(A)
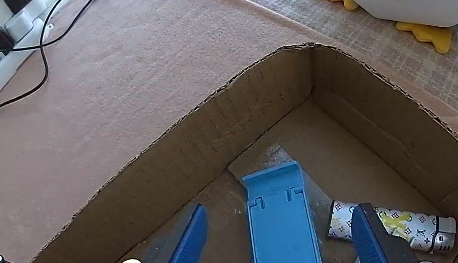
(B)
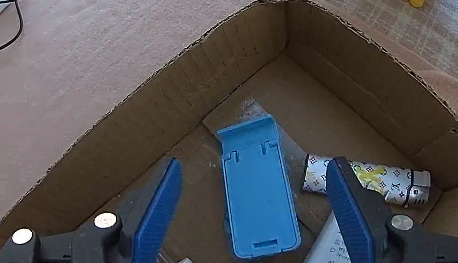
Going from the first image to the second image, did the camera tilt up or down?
Down.
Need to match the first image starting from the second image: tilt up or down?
Up.
